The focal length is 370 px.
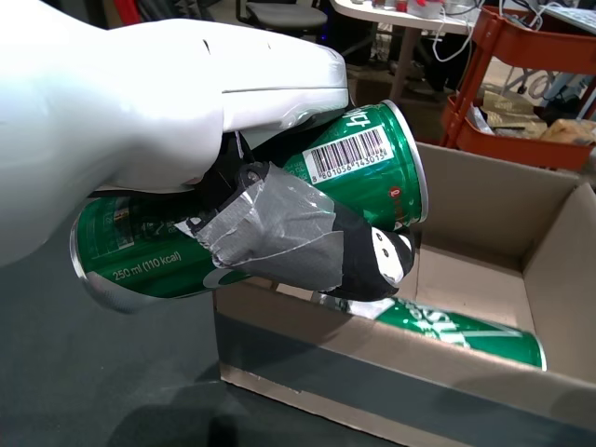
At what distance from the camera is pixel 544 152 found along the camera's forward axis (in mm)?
1159

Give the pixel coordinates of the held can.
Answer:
(354,163)

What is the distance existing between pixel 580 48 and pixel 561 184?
886mm

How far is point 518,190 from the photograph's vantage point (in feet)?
1.075

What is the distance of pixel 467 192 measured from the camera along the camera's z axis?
345 millimetres

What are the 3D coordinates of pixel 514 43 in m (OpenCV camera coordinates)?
(0.541, -0.471, 0.951)

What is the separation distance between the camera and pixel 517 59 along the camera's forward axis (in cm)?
96.6

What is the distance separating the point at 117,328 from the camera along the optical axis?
27.1cm

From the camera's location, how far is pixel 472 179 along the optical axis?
1.103ft

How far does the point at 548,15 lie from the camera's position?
1.117 m

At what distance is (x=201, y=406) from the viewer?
0.234 metres

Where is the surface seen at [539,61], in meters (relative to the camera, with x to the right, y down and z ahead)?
(0.612, -0.427, 0.961)
